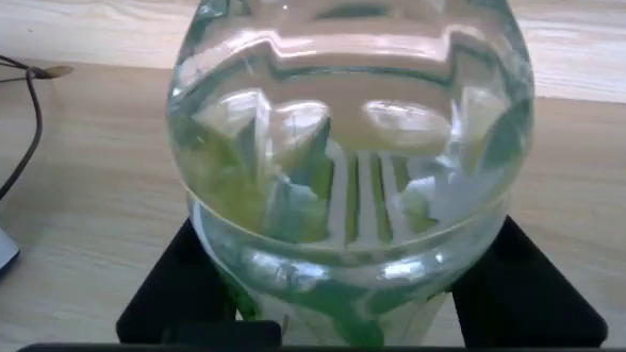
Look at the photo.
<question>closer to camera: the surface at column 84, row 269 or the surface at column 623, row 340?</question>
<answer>the surface at column 623, row 340</answer>
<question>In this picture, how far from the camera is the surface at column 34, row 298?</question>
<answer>0.214 m</answer>
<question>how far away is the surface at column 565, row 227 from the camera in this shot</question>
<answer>0.242 m</answer>
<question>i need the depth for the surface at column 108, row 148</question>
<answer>0.334 m</answer>
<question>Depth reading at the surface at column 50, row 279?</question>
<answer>0.224 m</answer>
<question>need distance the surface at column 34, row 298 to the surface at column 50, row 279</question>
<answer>0.013 m</answer>
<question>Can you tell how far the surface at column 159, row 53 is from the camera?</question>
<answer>0.474 m</answer>
